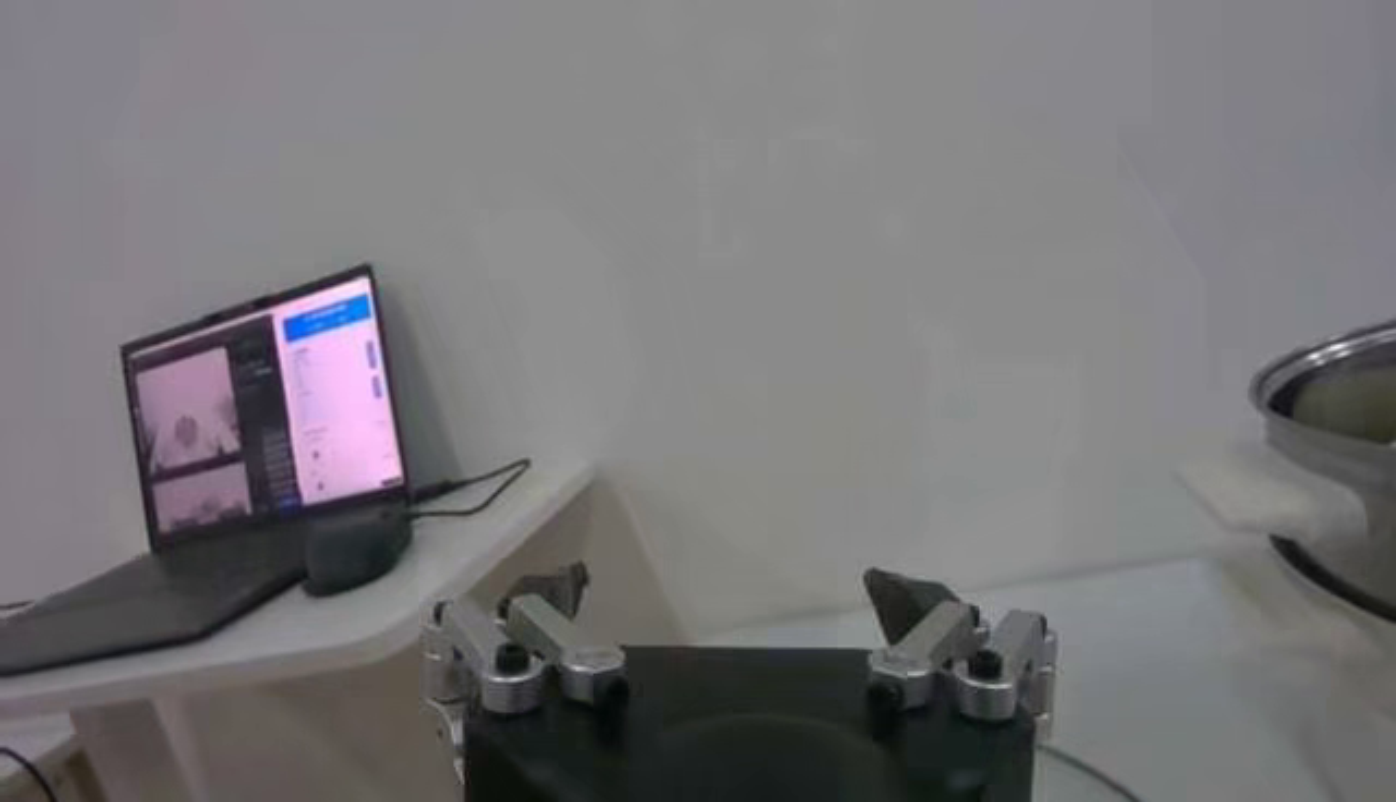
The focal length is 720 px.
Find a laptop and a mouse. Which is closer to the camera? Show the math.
Laptop: pixel (258, 389), depth ≈ 76.9 cm
Mouse: pixel (352, 552), depth ≈ 50.8 cm
Compare the depths: 50.8 < 76.9
Closer: mouse
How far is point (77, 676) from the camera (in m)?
0.477
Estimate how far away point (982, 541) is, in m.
0.647
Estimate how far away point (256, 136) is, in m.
0.749
